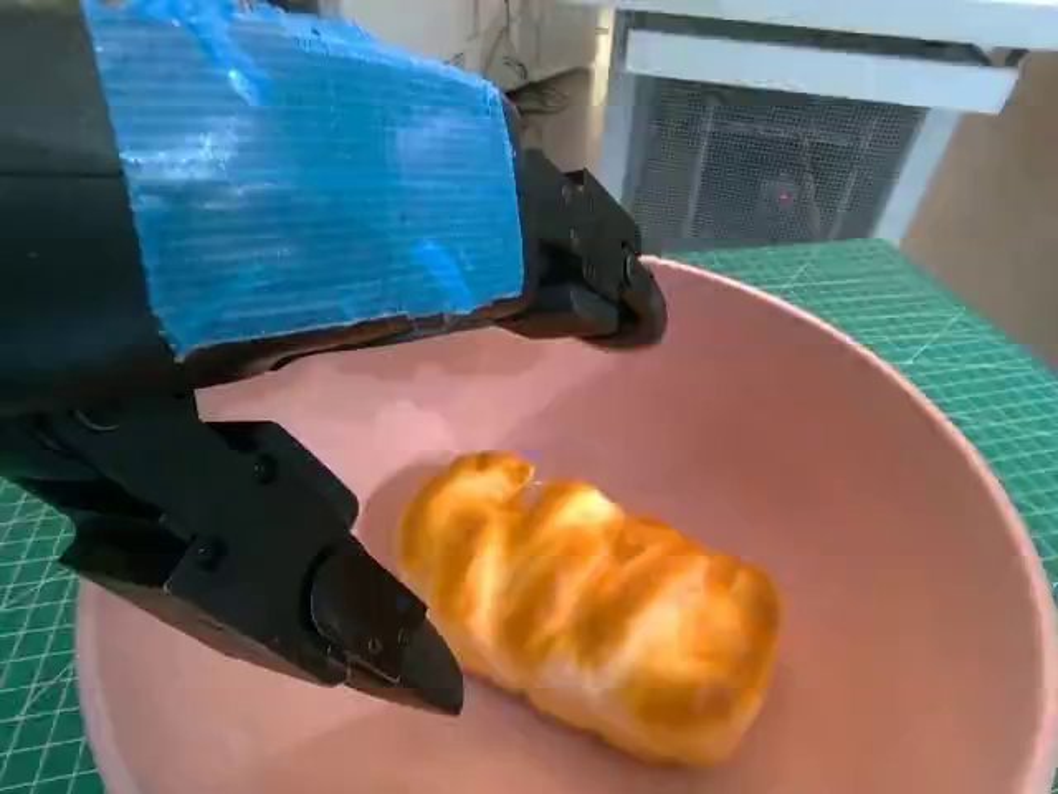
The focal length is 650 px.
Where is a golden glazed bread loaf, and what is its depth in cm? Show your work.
Location: (633, 632)
Endpoints: (405, 516), (763, 697)
Span in the image = √((763 − 405)² + (697 − 516)²) = 401 px
Real span ≈ 10.4 cm
Distance = focal length × real span ÷ span in the image = 650 × 10.4 ÷ 401 = 16.9 cm
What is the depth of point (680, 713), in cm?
14.9
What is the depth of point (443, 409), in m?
0.232
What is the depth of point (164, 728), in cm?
11.5
